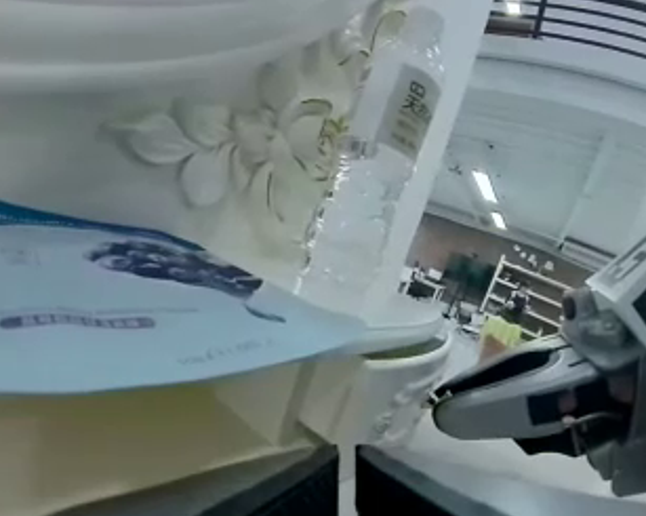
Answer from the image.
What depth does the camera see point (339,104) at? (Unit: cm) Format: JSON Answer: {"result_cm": 24.4}
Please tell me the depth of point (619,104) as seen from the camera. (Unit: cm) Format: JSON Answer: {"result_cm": 164.3}
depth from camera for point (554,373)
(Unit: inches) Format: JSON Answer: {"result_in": 5.9}
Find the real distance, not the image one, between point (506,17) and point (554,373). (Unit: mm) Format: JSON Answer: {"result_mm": 3572}
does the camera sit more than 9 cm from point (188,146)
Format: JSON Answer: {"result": true}
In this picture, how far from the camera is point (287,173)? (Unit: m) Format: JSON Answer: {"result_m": 0.232}
